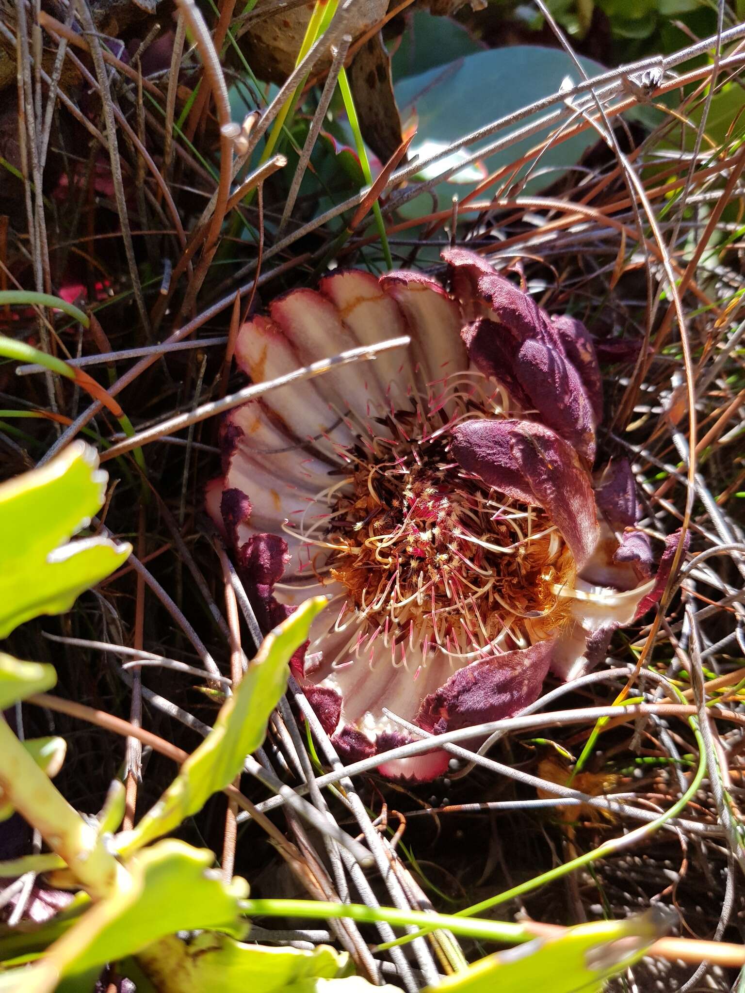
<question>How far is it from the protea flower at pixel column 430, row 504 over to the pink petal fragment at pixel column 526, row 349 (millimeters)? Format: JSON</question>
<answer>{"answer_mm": 39}</answer>
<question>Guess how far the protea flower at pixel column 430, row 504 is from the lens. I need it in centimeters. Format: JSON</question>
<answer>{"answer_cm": 17}</answer>
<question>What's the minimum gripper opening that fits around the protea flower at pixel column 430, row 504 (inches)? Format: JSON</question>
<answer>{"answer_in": 3}</answer>
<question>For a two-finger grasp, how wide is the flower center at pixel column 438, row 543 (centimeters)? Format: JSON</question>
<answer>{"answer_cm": 3}</answer>
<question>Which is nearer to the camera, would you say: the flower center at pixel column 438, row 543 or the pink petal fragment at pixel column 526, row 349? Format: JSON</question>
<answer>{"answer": "pink petal fragment"}</answer>
